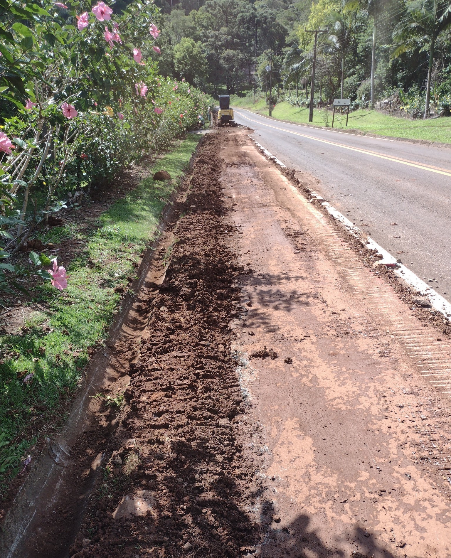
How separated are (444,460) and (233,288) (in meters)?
3.00

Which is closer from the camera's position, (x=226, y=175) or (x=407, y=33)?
(x=226, y=175)

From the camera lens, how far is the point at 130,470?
2.72m

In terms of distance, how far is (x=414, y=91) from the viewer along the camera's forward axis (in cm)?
3362

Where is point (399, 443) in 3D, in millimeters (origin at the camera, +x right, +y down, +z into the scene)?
(1147, 1084, 2732)

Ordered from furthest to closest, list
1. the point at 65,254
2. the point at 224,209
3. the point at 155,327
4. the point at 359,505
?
the point at 224,209 > the point at 65,254 > the point at 155,327 > the point at 359,505

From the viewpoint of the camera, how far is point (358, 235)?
21.2ft

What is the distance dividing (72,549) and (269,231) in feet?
17.9

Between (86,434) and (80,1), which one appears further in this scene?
(80,1)

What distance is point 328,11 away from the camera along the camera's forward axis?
59562mm

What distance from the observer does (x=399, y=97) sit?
112ft

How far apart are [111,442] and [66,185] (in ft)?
18.8

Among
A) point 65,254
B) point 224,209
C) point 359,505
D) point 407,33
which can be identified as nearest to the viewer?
point 359,505

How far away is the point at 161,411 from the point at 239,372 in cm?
76

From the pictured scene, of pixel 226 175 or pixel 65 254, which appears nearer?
pixel 65 254

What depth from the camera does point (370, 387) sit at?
3256mm

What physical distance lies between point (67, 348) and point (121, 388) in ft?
2.01

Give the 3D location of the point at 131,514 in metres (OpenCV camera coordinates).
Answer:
(-0.55, 1.37, 2.41)

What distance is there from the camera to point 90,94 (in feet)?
15.5

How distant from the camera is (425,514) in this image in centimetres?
229

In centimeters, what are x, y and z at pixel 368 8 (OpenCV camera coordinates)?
(1159, -2201, 3375)

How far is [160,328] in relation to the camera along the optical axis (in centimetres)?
441

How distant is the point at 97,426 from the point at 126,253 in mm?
3110
